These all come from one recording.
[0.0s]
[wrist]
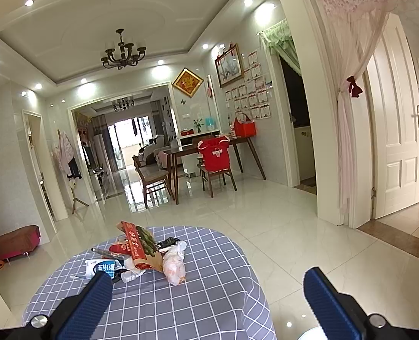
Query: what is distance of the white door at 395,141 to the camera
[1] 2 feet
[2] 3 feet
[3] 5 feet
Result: [3]
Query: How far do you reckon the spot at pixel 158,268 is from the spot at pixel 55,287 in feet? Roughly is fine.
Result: 1 foot.
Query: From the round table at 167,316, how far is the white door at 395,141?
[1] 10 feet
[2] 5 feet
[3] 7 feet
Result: [3]
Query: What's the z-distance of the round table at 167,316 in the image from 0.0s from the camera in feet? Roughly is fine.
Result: 1 foot.
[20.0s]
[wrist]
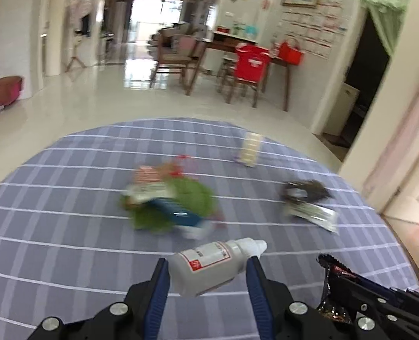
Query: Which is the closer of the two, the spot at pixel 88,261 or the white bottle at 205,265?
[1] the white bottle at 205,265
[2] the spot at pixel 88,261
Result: [1]
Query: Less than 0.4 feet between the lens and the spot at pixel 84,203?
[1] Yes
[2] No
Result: [2]
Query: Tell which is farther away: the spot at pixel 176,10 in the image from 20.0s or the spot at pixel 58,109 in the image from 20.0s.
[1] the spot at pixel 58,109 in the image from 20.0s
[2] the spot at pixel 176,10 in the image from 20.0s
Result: [2]
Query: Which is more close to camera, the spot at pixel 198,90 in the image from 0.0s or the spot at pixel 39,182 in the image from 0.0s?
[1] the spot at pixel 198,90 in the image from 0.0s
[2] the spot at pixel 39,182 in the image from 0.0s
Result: [2]
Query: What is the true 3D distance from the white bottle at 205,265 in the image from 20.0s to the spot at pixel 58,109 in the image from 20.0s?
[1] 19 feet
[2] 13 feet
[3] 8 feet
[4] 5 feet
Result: [3]
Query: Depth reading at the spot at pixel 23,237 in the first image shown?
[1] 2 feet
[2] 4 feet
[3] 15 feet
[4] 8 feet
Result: [4]
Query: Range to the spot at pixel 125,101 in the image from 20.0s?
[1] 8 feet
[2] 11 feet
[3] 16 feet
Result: [1]
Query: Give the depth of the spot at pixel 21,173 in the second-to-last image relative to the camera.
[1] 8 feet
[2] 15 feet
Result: [1]
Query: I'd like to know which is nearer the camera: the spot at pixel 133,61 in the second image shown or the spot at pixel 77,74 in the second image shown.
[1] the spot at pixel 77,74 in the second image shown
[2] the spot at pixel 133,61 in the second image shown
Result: [1]
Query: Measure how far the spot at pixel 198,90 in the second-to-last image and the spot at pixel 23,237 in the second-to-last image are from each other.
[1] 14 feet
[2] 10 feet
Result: [1]
